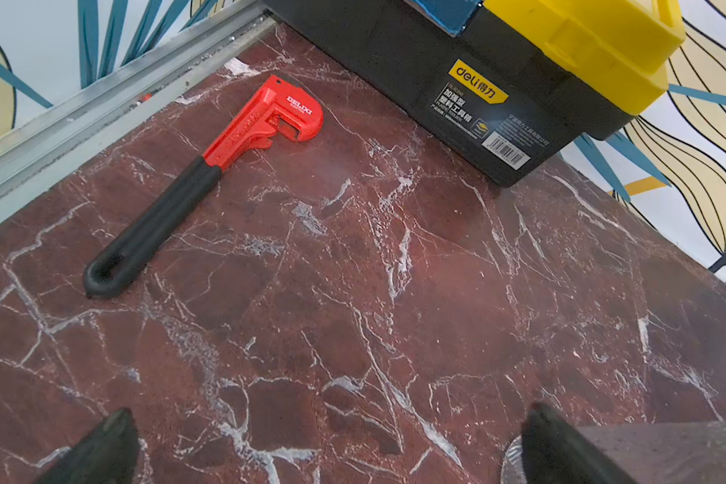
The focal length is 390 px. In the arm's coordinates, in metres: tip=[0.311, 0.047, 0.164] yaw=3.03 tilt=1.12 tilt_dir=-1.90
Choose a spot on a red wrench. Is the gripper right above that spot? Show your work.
Red wrench: pixel (282, 102)
Going straight down, the gripper lands at: (214, 459)
Offset right in the picture ≈ 0.013 m
Offset up in the picture ≈ 0.237 m
Picture right, in the arm's axes = (cos(yaw), sin(yaw)) = (cos(3.03), sin(3.03)) = (-0.994, 0.111)
Picture up, in the arm's axes = (-sin(yaw), cos(yaw)) = (-0.111, -0.994)
Move = offset right * picture right + offset up * picture up = 0.013 * (-0.994, 0.111) + 0.237 * (-0.111, -0.994) = (-0.039, -0.234) m
Target = tip + move = (0.311, 0.047) + (-0.039, -0.234) = (0.272, -0.187) m
Length of the move = sqrt((-0.039)^2 + (-0.234)^2) = 0.237 m
Lined up (within 0.02 m)? 0.237 >= 0.02, so no
